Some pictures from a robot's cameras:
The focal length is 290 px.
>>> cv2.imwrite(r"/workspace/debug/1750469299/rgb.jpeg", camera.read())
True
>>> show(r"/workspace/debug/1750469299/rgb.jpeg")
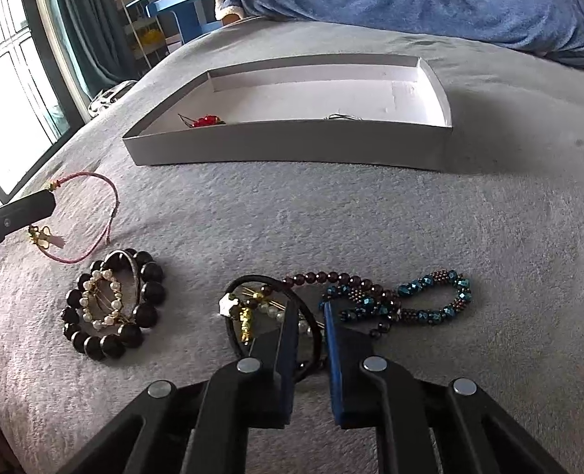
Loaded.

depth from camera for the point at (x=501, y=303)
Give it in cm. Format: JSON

{"estimate_cm": 11.4}

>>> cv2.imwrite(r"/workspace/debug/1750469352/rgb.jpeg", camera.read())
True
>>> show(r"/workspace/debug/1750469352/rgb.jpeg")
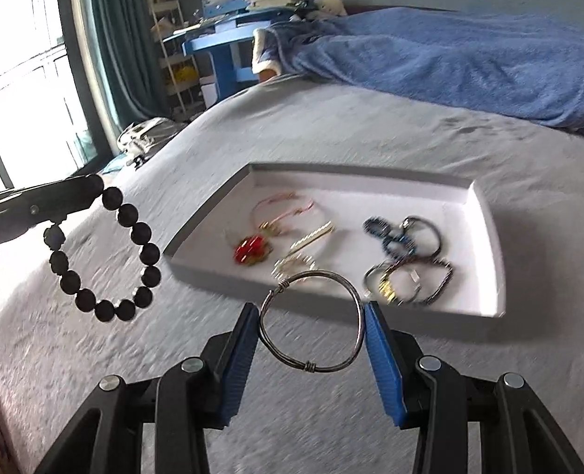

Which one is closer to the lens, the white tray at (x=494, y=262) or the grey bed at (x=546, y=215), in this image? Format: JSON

{"estimate": "white tray"}

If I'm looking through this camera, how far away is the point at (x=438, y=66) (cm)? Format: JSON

{"estimate_cm": 67.8}

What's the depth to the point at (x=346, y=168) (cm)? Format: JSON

{"estimate_cm": 33.5}

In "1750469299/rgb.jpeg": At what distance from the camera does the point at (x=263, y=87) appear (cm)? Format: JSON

{"estimate_cm": 33.9}

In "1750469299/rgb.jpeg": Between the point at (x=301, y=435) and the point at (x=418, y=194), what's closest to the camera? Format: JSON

{"estimate": "point at (x=301, y=435)"}

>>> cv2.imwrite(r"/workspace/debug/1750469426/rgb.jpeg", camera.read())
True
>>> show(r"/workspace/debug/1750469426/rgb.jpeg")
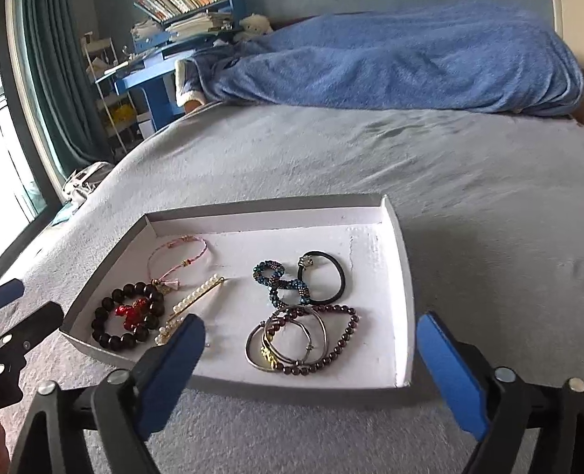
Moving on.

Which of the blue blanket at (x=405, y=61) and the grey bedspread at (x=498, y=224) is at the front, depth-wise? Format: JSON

{"estimate": "grey bedspread"}

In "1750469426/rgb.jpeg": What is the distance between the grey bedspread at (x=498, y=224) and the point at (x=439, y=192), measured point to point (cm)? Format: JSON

{"estimate_cm": 8.9}

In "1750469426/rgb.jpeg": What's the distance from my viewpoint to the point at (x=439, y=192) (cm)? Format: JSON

{"estimate_cm": 32.2}

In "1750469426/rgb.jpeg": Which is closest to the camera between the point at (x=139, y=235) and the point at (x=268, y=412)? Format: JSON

{"estimate": "point at (x=268, y=412)"}

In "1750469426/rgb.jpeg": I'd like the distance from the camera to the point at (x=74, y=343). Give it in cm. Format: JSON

{"estimate_cm": 19.1}

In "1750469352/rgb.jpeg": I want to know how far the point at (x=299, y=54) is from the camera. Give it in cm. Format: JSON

{"estimate_cm": 87.0}

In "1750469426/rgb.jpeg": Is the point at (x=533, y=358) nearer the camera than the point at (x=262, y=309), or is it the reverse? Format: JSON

{"estimate": "point at (x=533, y=358)"}

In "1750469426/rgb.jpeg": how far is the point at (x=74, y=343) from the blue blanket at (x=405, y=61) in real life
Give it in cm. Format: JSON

{"estimate_cm": 94.3}

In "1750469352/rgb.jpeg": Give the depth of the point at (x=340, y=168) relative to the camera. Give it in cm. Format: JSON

{"estimate_cm": 33.7}

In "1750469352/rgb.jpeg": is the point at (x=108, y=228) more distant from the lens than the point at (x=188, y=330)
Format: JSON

{"estimate": true}

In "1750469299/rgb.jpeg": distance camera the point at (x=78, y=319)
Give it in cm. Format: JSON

{"estimate_cm": 15.1}

